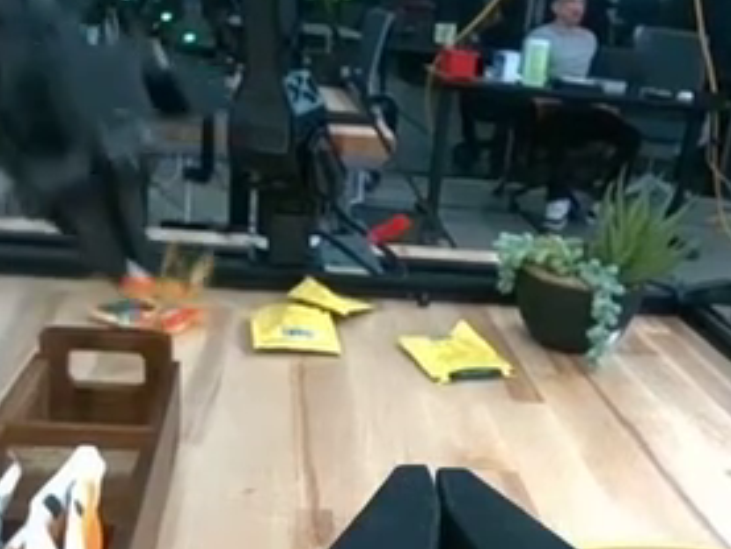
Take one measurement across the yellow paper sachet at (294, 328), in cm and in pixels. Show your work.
Physical size ≈ 6.4 cm
Edge pixels: (251, 325), (335, 331)
Size in the image = √((335 - 251)² + (331 - 325)²) = 84 px
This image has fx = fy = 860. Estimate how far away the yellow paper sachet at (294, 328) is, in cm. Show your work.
Depth = focal length × physical size / size in the image = 860 × 6.4 / 84 = 65.5 cm
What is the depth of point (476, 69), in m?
4.173
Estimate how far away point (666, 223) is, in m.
0.650
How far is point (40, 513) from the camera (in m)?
0.260
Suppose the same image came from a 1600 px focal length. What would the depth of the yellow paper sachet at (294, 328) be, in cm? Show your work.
Depth = focal length × physical size / size in the image = 1600 × 6.4 / 84 = 121.9 cm
